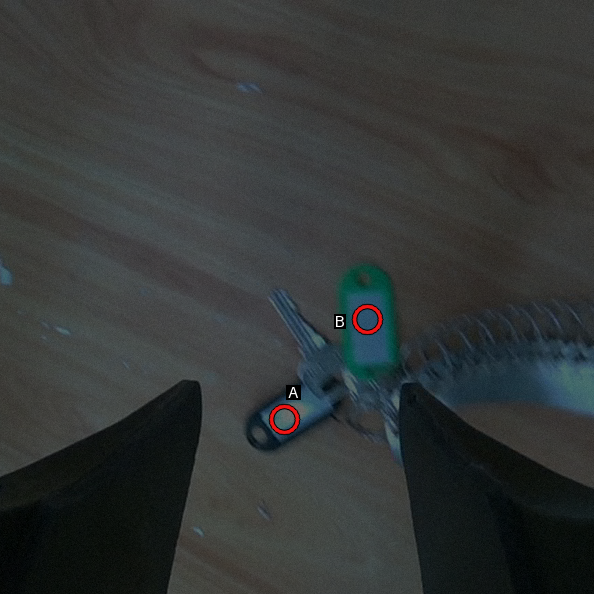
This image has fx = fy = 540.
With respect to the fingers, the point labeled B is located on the right.
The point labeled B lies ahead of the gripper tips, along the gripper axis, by 0.062 metres.
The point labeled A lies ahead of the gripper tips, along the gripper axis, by 0.041 metres.
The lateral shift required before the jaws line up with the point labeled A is 0.010 metres to the left.
